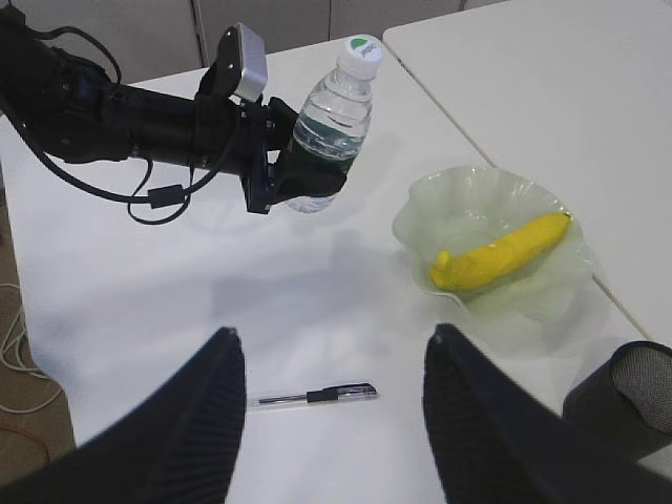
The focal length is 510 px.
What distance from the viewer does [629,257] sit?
2.125 feet

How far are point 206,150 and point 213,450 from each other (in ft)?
1.223

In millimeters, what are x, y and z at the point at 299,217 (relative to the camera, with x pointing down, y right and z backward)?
(-18, -49, -656)

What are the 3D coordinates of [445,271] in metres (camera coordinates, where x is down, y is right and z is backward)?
(0.041, 0.112, -0.536)

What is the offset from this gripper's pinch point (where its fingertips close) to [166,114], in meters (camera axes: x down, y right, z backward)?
(-0.121, -0.138, -0.300)

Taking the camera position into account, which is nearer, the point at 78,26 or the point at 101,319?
the point at 101,319

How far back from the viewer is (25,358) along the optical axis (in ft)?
4.215

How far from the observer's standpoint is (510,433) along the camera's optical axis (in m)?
0.075

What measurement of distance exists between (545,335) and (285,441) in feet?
0.994

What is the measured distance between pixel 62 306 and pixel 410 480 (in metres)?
0.404

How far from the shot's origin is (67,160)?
41.4 centimetres

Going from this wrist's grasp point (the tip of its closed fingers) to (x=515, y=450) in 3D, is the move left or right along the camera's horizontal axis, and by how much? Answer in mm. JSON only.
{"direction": "right", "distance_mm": 25}

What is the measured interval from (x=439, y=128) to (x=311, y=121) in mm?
400

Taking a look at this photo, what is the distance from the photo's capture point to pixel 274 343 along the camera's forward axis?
546 millimetres

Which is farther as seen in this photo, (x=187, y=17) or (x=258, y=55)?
(x=187, y=17)

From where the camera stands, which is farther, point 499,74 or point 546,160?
point 499,74

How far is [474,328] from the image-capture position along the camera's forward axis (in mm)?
572

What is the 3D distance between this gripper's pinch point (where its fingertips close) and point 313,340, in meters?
0.439

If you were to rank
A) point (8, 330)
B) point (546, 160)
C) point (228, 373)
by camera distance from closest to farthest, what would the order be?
point (228, 373) → point (546, 160) → point (8, 330)

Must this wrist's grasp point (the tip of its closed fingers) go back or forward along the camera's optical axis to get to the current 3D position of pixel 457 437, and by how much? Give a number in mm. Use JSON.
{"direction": "back", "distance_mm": 26}

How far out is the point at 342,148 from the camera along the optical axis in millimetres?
437

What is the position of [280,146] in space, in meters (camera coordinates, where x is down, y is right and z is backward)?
(-0.078, -0.052, -0.469)

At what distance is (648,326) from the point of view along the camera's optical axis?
58.8 centimetres

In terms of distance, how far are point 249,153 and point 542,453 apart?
0.401 meters

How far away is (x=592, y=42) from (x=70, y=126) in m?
0.904

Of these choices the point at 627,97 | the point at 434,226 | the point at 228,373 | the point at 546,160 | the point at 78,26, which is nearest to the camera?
the point at 228,373

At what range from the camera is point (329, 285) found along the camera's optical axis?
1.954 ft
